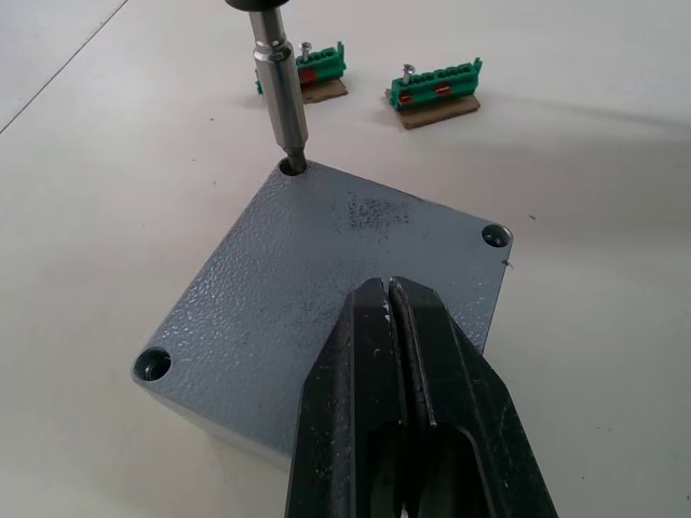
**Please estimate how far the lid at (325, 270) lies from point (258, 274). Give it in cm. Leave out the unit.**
1.7

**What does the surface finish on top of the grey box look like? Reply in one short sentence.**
It has a slightly bumpy, glossy finish with some dark speckled patches.

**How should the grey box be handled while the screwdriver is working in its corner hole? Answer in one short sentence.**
Hold it firmly by its sides so it doesn't turn or slide.

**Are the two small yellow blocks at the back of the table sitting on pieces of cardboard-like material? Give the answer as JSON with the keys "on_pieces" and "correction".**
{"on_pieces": true, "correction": "The blocks are green with red parts, not yellow."}

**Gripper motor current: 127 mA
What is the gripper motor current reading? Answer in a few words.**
127 mA

